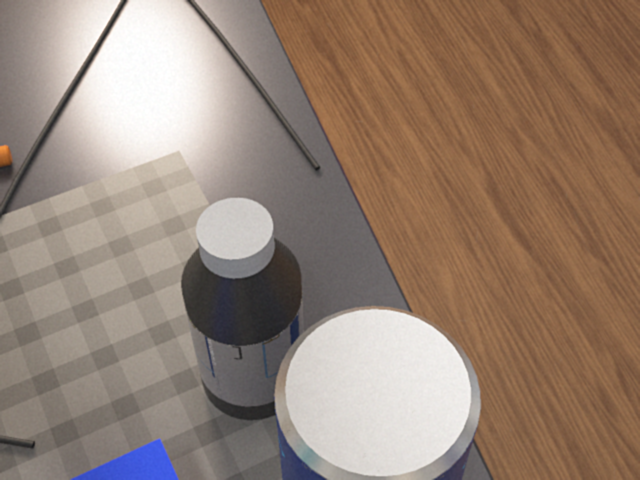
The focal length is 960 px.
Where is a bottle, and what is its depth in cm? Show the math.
Position in the image: (241, 306)
Edge pixels: (186, 312), (302, 305)
Size in the image = √((302 - 186)² + (312 - 305)²) = 116 px
Physical size ≈ 4.9 cm
Distance from the camera = focal length × physical size / size in the image = 960 × 4.9 / 116 = 40.6 cm
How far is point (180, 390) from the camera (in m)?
0.465
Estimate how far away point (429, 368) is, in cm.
34.7
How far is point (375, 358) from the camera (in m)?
0.349
